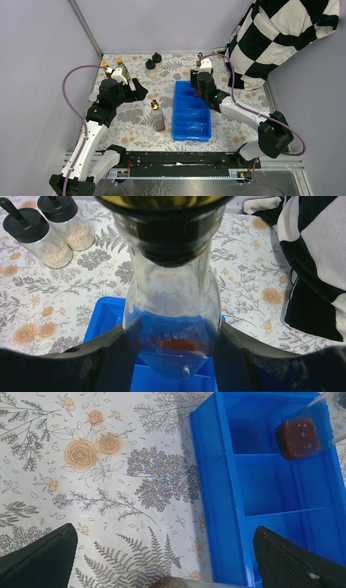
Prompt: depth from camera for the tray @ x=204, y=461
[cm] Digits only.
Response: 42

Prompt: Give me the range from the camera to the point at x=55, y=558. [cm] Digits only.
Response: 12

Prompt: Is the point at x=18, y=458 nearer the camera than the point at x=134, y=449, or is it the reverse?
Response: point at x=18, y=458

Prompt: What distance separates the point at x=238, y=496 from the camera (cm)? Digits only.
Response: 36

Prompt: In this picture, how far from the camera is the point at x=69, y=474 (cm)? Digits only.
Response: 37

